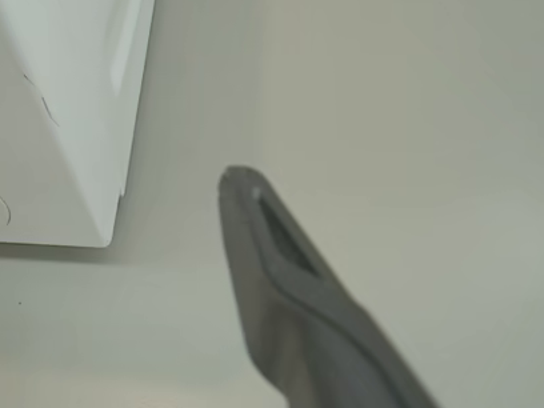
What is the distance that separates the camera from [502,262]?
0.442m

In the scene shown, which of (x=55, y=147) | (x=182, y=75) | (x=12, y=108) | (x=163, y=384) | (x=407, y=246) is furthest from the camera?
(x=182, y=75)

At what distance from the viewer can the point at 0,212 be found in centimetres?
37.8

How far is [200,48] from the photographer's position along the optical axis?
0.525 meters

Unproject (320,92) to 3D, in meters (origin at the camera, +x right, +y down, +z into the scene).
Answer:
(0.036, -0.083, 0.502)

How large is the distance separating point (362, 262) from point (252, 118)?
0.421 feet

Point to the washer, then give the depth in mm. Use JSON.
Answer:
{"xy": [90, 187], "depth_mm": 359}

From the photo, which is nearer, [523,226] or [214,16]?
[523,226]

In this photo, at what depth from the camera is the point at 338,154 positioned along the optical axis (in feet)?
1.565

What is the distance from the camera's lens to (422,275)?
1.432 feet

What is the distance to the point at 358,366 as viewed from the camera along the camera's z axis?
0.258 ft

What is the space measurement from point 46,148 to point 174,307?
0.495ft

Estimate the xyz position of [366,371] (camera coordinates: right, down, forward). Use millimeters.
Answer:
(9, 18, 78)

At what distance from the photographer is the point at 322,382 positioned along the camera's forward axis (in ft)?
0.257

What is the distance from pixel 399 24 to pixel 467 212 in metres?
0.162

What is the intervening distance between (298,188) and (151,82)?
144mm

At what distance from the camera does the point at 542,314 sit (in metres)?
0.427

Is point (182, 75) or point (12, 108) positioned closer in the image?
point (12, 108)
